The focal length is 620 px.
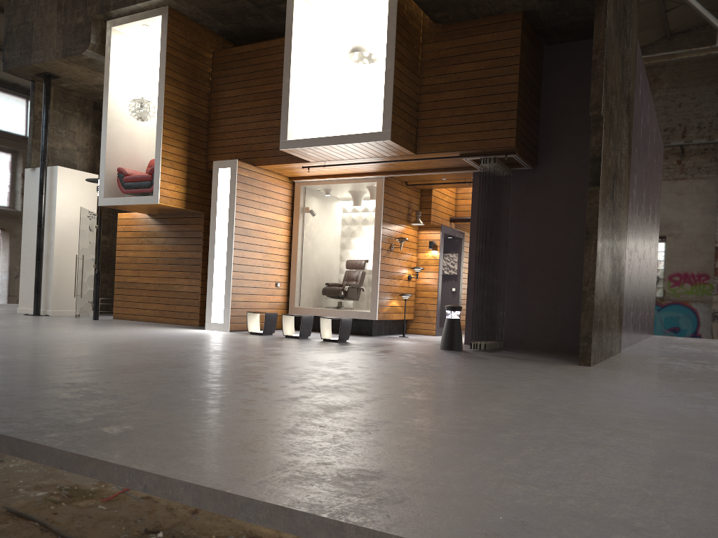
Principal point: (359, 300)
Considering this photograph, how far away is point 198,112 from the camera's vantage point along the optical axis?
11812 mm

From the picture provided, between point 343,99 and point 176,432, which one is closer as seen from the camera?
point 176,432

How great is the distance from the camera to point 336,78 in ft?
36.7

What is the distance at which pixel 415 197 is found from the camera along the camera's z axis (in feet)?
42.3

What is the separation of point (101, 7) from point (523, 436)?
1156 cm

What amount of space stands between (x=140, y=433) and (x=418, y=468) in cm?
145

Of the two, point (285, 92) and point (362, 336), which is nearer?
point (285, 92)

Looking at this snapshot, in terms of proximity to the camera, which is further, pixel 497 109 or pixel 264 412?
pixel 497 109

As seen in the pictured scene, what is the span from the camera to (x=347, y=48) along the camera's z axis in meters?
11.5

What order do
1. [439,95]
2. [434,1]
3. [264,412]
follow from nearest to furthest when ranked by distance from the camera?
[264,412] < [434,1] < [439,95]

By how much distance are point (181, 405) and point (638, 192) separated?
11561mm

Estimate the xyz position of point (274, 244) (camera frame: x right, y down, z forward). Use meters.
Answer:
(-1.65, -1.08, 12.14)

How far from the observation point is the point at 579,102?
396 inches

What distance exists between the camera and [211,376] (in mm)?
5392

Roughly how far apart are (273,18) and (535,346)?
7498 millimetres

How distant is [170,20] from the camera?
1110 cm

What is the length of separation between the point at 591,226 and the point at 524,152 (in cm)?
209

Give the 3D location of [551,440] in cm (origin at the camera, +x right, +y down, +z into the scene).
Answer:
(109, 80, 351)

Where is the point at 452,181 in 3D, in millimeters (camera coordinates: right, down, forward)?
(1804, -2294, 11969)

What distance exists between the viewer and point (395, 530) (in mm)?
2044

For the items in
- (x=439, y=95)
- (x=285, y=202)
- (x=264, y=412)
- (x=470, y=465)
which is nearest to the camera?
(x=470, y=465)

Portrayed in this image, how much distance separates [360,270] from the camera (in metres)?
13.2

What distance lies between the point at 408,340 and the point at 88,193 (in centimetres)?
810
